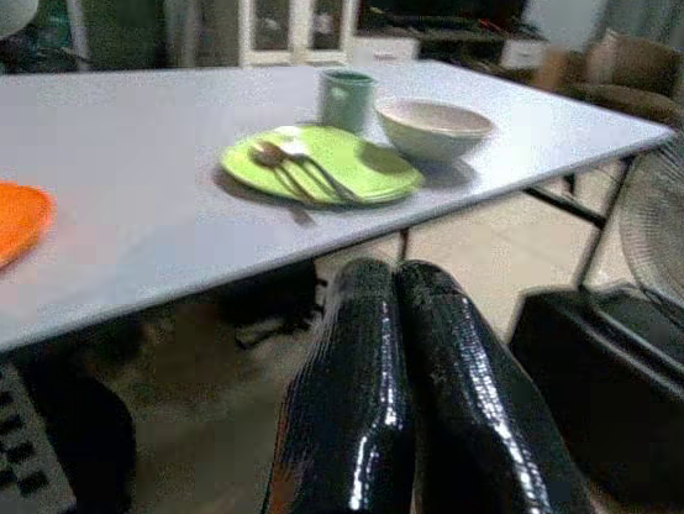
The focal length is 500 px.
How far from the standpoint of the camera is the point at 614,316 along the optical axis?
3.197ft

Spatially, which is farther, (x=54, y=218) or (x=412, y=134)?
(x=412, y=134)

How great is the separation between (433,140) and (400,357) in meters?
0.58

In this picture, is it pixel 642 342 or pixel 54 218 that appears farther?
pixel 642 342

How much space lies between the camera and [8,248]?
0.39 m

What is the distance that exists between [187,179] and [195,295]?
195 millimetres

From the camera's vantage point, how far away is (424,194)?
58.3cm

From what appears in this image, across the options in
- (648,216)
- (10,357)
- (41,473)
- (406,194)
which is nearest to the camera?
(10,357)

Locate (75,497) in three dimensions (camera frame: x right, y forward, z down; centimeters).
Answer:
(-35.5, 69.1, 32.1)

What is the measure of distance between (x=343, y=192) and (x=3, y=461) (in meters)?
0.58

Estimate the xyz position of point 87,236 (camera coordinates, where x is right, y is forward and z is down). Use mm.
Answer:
(-216, 431, -17)

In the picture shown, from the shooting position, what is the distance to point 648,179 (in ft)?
2.86

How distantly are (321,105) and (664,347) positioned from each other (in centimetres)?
74.9

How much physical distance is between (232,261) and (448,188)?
0.985 ft

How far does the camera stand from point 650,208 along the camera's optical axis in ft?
2.86

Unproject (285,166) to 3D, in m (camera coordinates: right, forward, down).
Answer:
(-0.065, 0.582, -0.105)

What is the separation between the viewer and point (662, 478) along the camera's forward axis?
93.4 centimetres

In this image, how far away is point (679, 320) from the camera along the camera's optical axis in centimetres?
94.9

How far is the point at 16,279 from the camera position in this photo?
1.220 feet

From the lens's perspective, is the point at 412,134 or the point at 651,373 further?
the point at 651,373

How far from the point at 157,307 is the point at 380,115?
404 millimetres

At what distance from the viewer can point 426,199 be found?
57.5cm

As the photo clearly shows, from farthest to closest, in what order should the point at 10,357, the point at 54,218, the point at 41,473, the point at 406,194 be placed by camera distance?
the point at 41,473
the point at 406,194
the point at 54,218
the point at 10,357
